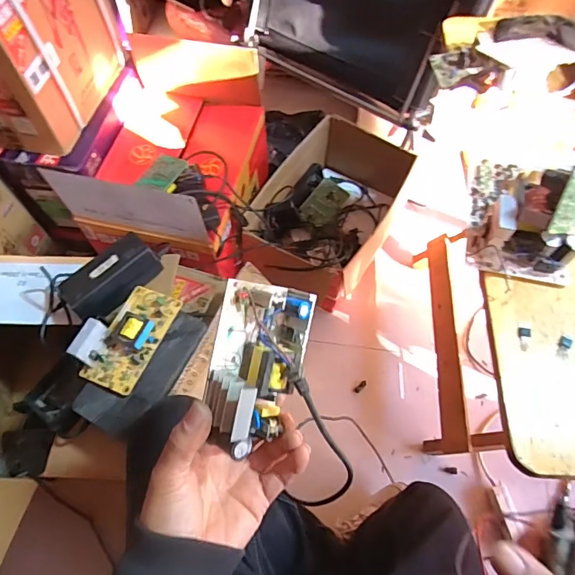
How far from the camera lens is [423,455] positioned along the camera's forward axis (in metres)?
0.91

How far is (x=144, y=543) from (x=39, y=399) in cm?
45.0

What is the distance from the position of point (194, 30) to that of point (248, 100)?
62.4cm

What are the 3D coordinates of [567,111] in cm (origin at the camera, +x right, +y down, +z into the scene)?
(36.2, -22.8, 57.8)

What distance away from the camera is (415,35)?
0.90m

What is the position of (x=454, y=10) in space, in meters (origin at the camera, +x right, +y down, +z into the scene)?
(0.310, -0.514, 0.829)

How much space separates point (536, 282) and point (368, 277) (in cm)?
63.1

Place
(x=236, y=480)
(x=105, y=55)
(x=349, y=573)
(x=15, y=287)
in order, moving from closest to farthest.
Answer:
1. (x=236, y=480)
2. (x=349, y=573)
3. (x=15, y=287)
4. (x=105, y=55)

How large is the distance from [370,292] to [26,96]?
0.80m

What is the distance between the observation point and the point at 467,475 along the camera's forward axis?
88.6cm

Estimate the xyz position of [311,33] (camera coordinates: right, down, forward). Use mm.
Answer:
(55, -591, 1041)

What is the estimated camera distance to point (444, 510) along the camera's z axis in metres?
0.67

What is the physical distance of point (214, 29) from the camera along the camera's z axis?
130.7cm

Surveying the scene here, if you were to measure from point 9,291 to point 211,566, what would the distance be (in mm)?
654

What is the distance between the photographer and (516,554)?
26.7 centimetres

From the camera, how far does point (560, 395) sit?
42.5cm

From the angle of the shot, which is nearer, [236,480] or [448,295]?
[236,480]

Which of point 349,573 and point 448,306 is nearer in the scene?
point 349,573

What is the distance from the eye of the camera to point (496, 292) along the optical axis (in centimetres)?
47.0

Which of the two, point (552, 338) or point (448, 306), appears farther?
point (448, 306)

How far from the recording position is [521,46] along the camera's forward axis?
57.9 cm

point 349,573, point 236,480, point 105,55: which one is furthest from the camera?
point 105,55

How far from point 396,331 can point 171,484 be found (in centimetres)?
86.7
